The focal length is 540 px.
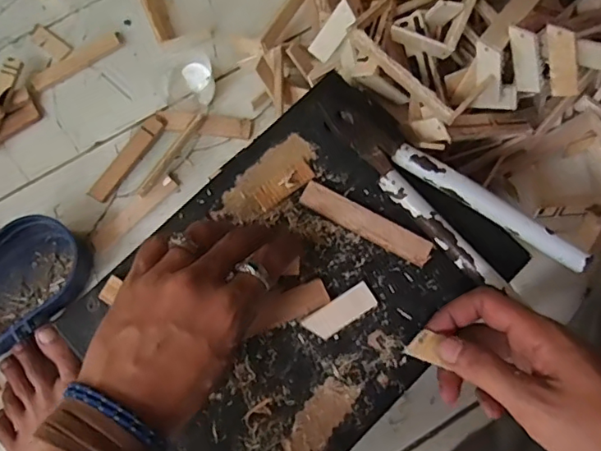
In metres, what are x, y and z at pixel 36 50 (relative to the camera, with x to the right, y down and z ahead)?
(-0.276, -0.183, 0.555)

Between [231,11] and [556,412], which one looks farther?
[231,11]

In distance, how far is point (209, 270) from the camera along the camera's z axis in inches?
11.78

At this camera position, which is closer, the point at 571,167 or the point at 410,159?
the point at 410,159

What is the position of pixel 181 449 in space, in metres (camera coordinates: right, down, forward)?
(-0.080, 0.149, 0.361)

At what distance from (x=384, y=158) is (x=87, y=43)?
36.2 cm

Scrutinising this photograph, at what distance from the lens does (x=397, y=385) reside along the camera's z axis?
14.50 inches

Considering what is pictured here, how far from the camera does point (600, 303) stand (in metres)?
0.442

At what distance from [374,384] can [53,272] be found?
1.068 feet

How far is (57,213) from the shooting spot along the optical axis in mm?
524

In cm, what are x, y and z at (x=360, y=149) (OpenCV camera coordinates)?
(4.4, -5.5, 39.1)

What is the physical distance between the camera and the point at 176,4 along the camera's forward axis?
0.566 m

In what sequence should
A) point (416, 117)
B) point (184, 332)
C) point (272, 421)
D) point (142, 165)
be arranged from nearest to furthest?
point (184, 332), point (272, 421), point (416, 117), point (142, 165)

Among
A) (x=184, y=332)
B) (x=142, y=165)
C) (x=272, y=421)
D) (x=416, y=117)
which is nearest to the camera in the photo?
(x=184, y=332)

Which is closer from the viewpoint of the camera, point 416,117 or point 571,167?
point 416,117

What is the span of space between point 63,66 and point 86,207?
15.4 centimetres

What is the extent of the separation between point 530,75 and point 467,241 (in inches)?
5.33

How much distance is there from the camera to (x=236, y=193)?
393mm

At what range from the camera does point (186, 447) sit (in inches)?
14.24

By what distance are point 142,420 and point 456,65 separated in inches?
14.72

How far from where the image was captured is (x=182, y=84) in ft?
1.789

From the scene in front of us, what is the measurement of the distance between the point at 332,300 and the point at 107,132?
0.311 meters

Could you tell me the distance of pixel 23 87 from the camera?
21.07 inches
